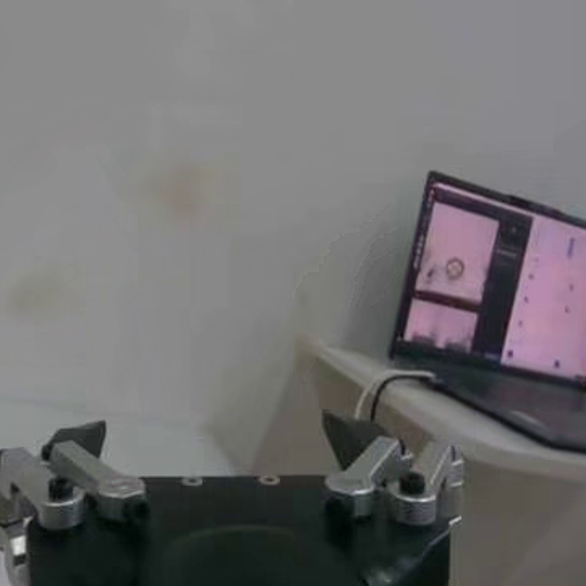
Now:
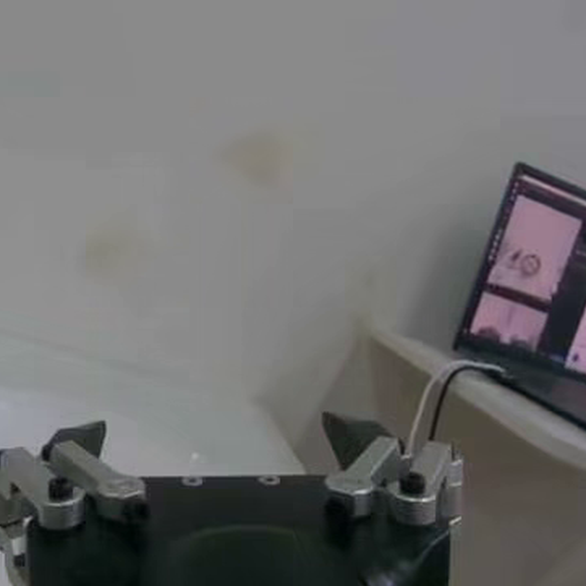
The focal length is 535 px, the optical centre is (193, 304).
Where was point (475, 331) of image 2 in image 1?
[408, 338]
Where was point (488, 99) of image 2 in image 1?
[396, 112]
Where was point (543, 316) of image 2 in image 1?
[473, 317]
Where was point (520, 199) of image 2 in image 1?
[437, 206]
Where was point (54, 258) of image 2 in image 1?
out of view
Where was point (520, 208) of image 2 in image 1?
[438, 214]
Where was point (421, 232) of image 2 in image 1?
[348, 245]
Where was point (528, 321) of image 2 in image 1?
[460, 323]
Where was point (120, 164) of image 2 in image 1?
[37, 205]
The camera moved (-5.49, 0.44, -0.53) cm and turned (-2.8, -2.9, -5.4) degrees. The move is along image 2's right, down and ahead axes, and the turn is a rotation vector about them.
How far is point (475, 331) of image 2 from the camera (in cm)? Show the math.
In image 1: (408, 338)
Lens distortion: small
Without the rotation = (408, 338) rotated by (2.8, 2.9, 5.4) degrees = (436, 334)
Shift in x = 436 − 475 = -39 px
Pixels from centre = 436 − 193 = 243 px
Depth = (focal length × move right − pixels from centre × move ahead) ÷ shift = (535 × (-5.49) − 243 × (-0.53)) ÷ (-39) = (-2937.15 − (-128.79)) ÷ (-39) = -2808.36 ÷ (-39) = 72.0 cm
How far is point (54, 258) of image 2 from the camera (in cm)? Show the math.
In image 1: out of view, so can't triangulate
Estimated depth ≈ 68.3 cm
